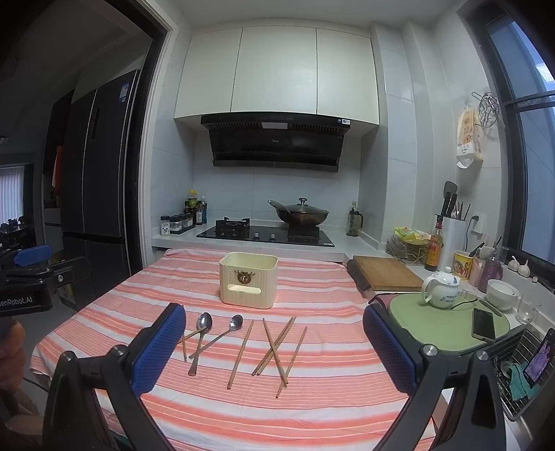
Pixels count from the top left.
The depth of the white teapot at column 440, row 288 is 43.1 cm.
The depth of point column 309, row 264 is 97.6 cm.
The depth of the green mat at column 449, row 325 is 35.6 cm.
The depth of point column 207, row 277 is 77.3 cm.
The depth of the wooden board at column 386, row 273 is 69.3 cm.
The depth of point column 264, row 211 is 160.4 cm.
Point column 321, row 180 appears at a camera distance of 154.3 cm.
Of point column 416, row 280 and point column 312, row 126, the one nearer the lens is point column 416, row 280.
